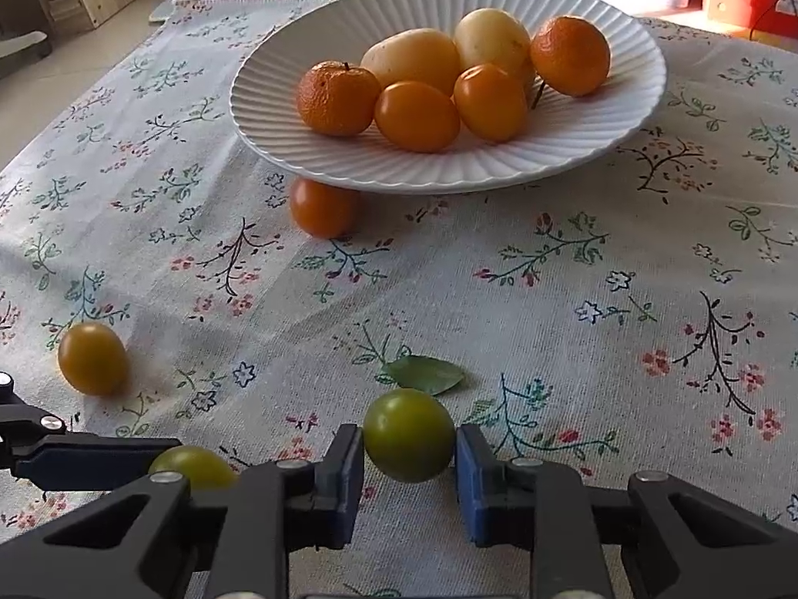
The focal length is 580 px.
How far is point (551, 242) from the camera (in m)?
0.218
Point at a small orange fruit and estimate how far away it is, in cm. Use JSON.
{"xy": [414, 115], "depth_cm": 23.5}
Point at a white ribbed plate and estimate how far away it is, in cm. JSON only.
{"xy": [568, 132], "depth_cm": 22.8}
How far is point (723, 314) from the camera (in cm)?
18.7
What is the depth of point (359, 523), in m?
0.167
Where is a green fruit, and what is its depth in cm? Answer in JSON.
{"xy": [406, 428], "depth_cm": 14.1}
